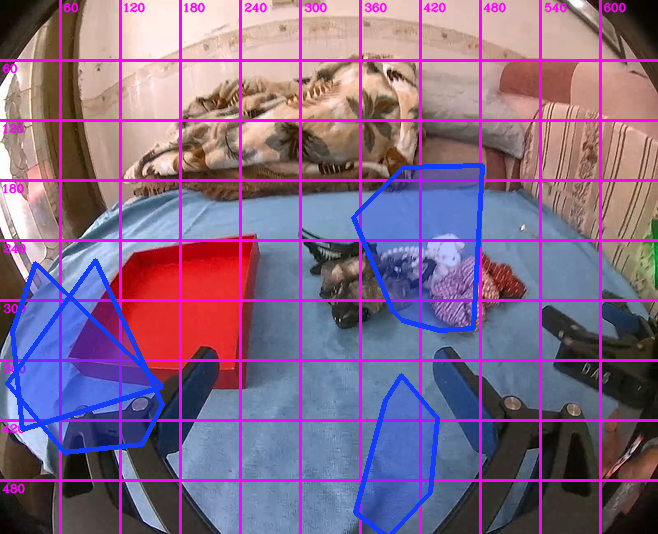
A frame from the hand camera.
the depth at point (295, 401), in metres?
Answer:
Roughly 0.200 meters from the viewpoint.
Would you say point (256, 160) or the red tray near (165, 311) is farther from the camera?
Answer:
That's point (256, 160).
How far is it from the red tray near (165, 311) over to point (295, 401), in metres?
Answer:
~0.217 meters
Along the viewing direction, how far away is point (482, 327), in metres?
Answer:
0.251 meters or so.
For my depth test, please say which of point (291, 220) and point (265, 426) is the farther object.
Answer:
It would be point (291, 220).
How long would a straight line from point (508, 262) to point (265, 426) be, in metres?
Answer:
Approximately 0.417 meters.
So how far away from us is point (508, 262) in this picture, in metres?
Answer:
It's roughly 0.343 meters from the lens.
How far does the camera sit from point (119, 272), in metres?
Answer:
0.303 meters.
